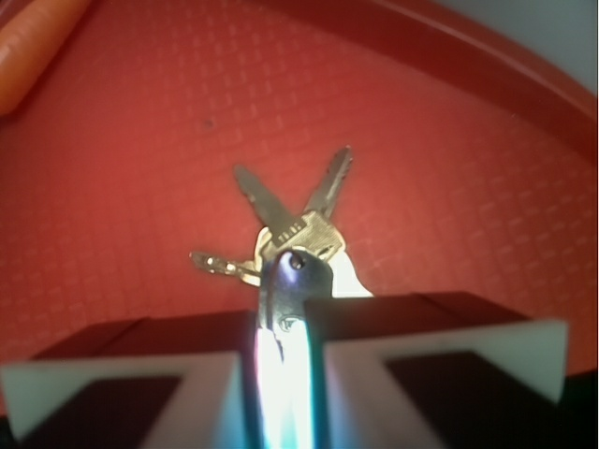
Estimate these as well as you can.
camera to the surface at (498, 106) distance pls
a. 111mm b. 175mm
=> a
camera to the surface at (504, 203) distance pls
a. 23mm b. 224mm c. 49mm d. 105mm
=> d
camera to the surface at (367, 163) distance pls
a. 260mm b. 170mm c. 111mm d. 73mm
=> c
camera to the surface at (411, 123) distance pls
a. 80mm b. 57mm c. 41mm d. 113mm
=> d
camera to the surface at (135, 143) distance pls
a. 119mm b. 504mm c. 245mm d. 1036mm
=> a
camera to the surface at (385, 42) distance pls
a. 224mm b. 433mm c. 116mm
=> c
